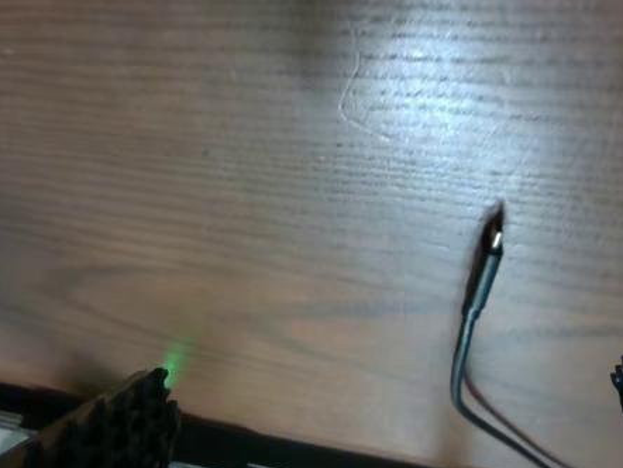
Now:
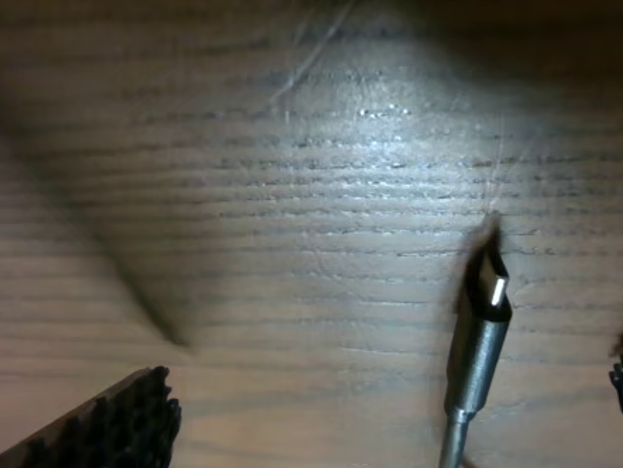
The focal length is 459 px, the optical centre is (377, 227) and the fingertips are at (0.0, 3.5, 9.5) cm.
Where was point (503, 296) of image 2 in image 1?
[500, 241]
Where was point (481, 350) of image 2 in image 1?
[485, 271]
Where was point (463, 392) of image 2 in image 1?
[473, 297]
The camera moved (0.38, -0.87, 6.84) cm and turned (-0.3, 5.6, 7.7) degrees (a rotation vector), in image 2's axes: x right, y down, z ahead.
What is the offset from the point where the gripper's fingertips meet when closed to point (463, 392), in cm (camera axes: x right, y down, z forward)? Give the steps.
Match in image 1: (473, 297)
Lens distortion: small
Corrected for the turn = (473, 297) rotated by (0.3, -5.6, -7.7) degrees = (435, 283)
Parallax in y = 283 − 392 = -109 px
Pixels from centre = 283 − 227 = 56 px
Depth = (focal length × move down − pixels from centre × move ahead) ÷ parallax = (459 × (-0.87) − 56 × 6.84) ÷ (-109) = (-399.33 − 383.04) ÷ (-109) = -782.37 ÷ (-109) = 7.2 cm
Right of the camera = (x − centre x) × depth ÷ focal length = (463 − 377) × 7.2 ÷ 459 = 1.3 cm
Down from the camera = (y − centre y) × depth ÷ focal length = (392 − 227) × 7.2 ÷ 459 = 2.6 cm
Offset = (right, down, depth) − fingertips = (1.3, 2.6, 7.2) − (0.0, 3.5, 9.5) = (1.3, -0.9, -2.3) cm
Between the fingers? maybe
